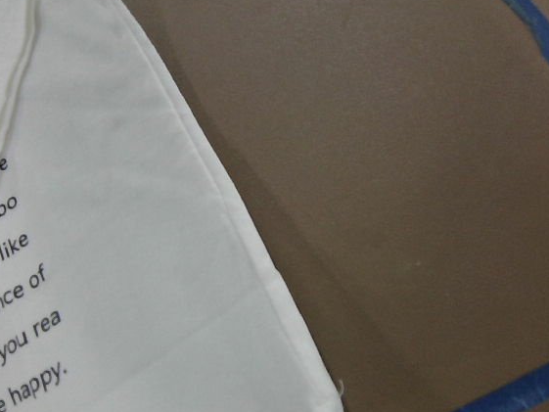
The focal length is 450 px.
true distance the spot at pixel (31, 250) to the spot at pixel (340, 400) - 16.6cm
camera depth of the spot at pixel (31, 250) - 22.9cm
the spot at pixel (418, 391) depth (from camera) - 16.1cm
